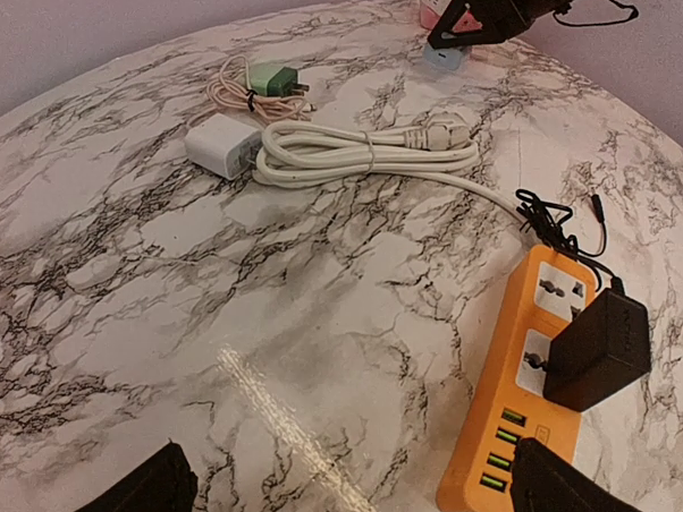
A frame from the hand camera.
What's the distance from the claw tips to the black plug at (601,352)?
0.104 metres, roughly.

Measure how far the white charger at (222,145) is from the gripper's fingertips.
Looks like 0.221 metres.

